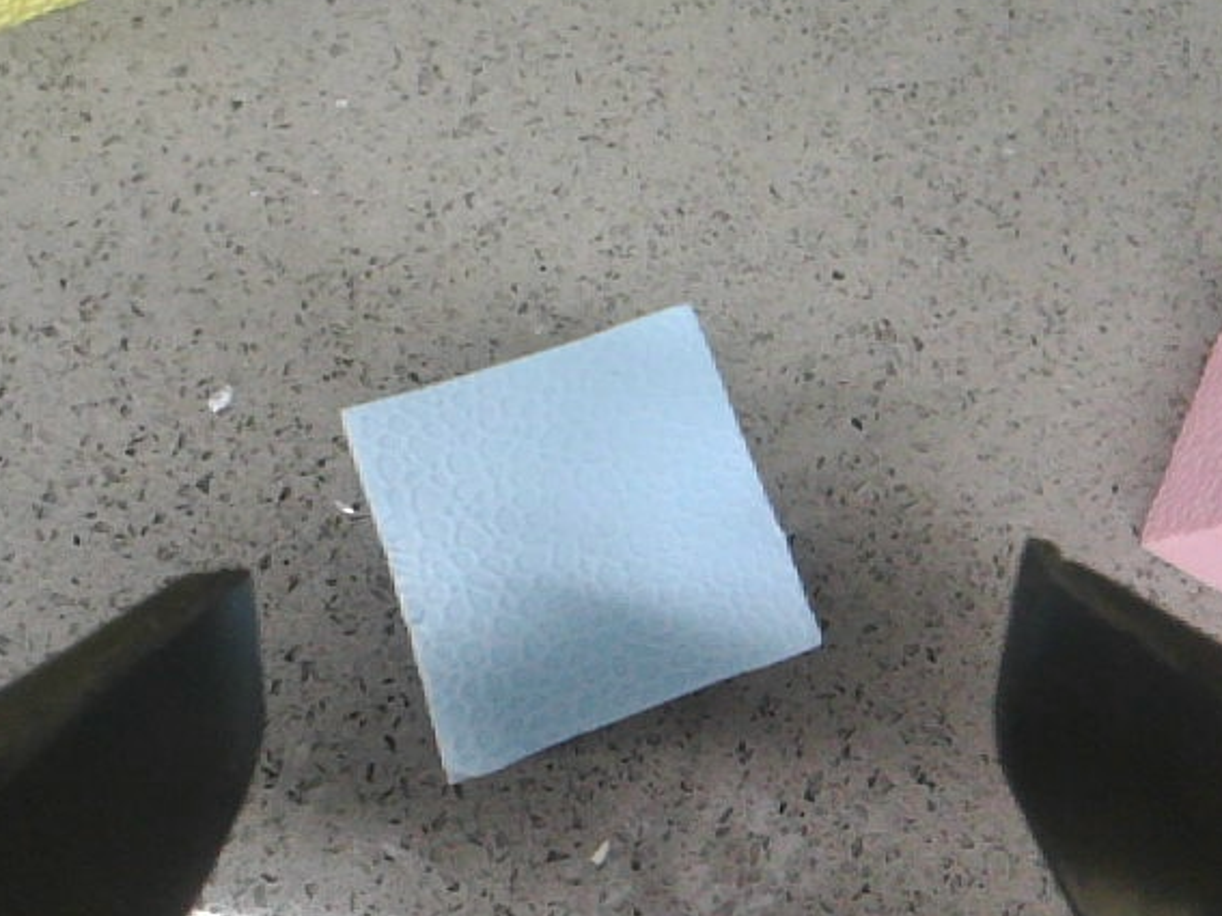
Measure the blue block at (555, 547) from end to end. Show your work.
True size ≈ 5.8 cm
Edge pixels: (398, 596), (759, 485)
Apparent size = sqrt((759 - 398)^2 + (596 - 485)^2) = 378 px
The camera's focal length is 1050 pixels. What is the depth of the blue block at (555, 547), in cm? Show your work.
Depth = focal length * true size / apparent size = 1050 * 5.8 / 378 = 16.1 cm
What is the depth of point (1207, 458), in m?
0.233
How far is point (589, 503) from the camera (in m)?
0.164
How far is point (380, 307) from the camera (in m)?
0.231
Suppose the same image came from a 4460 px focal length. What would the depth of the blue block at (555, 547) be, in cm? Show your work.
Depth = focal length * true size / apparent size = 4460 * 5.8 / 378 = 68.4 cm
